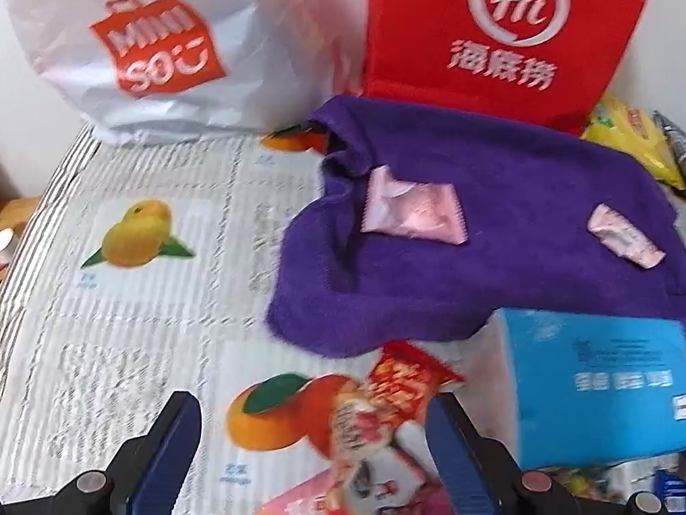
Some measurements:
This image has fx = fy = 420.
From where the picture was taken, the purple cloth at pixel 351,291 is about 9 inches away.
